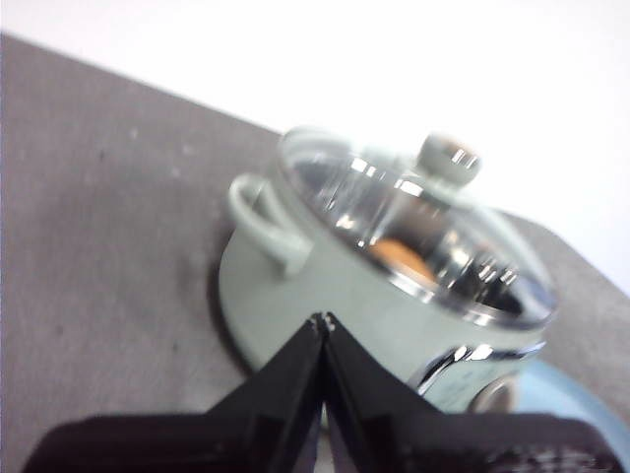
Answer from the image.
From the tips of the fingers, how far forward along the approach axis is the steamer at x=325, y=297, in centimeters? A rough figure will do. 12
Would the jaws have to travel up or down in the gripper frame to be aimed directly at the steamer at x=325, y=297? down
